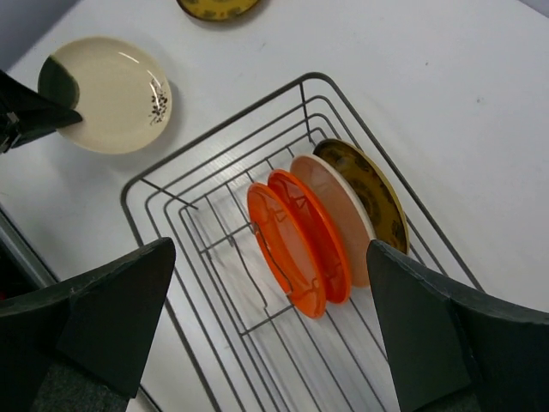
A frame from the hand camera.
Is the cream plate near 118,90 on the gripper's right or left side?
Left.

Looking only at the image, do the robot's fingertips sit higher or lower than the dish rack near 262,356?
Higher.

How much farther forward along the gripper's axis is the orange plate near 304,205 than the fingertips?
About 10.5 cm.

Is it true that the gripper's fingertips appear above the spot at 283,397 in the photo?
Yes.

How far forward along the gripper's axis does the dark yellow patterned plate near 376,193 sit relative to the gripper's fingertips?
About 11.9 cm.

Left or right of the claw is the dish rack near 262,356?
Left.

